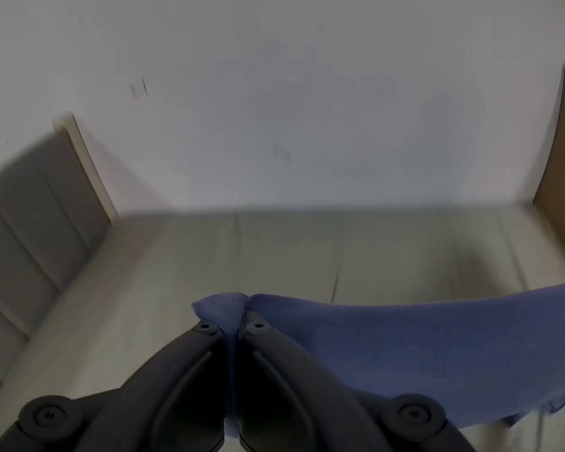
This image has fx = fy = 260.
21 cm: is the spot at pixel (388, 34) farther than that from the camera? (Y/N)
Y
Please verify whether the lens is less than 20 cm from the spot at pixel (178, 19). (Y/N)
N
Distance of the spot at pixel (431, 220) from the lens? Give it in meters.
~0.589 m
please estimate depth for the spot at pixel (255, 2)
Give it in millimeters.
~381 mm
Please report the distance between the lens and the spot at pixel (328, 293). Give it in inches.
~18.3 in
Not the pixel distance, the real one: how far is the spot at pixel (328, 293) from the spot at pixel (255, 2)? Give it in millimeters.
~581 mm
